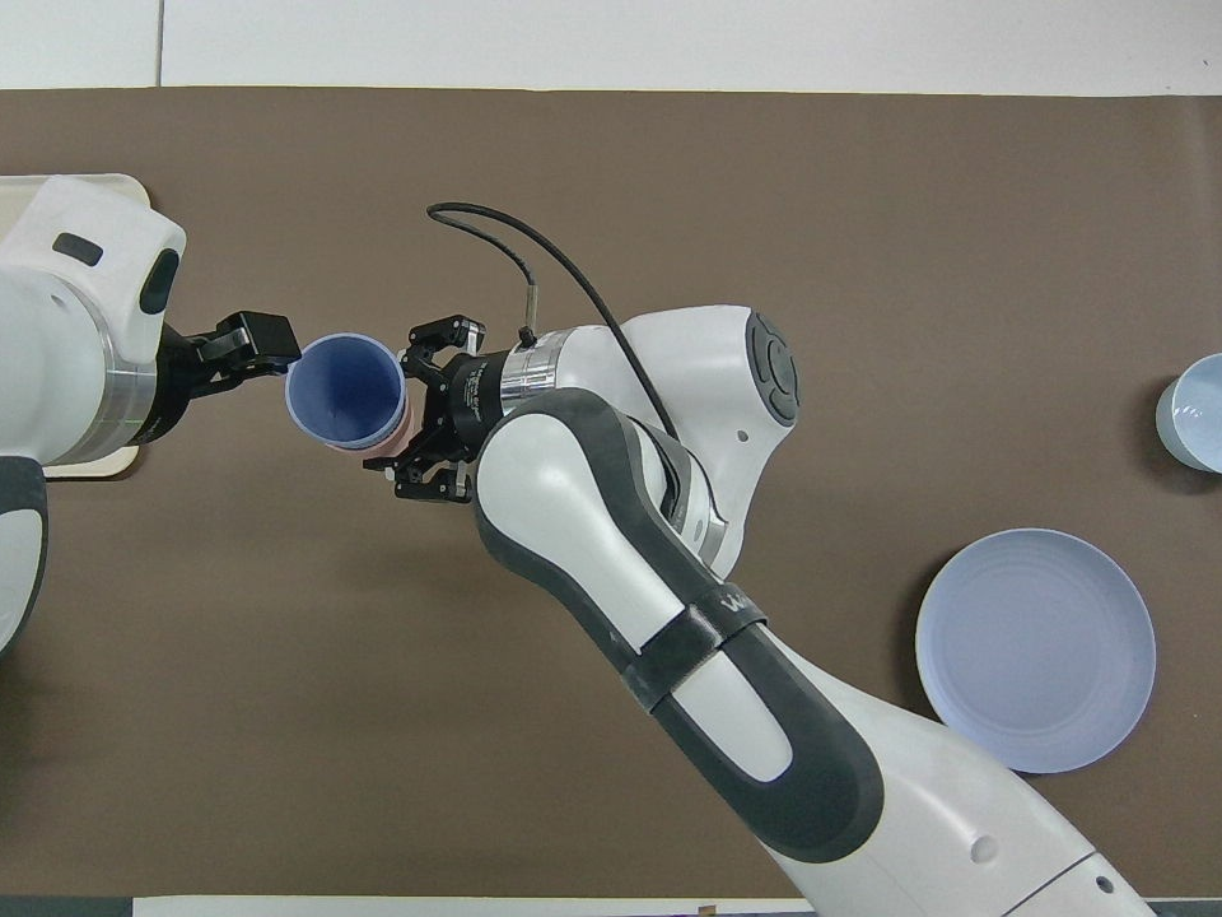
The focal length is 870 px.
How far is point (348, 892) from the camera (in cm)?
81.4
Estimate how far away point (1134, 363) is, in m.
0.872
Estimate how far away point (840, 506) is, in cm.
85.0
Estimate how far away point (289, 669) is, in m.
0.838
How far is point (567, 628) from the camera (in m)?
0.842
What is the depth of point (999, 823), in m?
0.343
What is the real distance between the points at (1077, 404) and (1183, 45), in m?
0.408
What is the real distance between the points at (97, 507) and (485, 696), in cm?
41.9
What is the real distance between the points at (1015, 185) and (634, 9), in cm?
43.1
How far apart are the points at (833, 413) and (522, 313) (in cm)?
32.5
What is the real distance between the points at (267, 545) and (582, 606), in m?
0.520
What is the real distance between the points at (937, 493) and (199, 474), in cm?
72.1
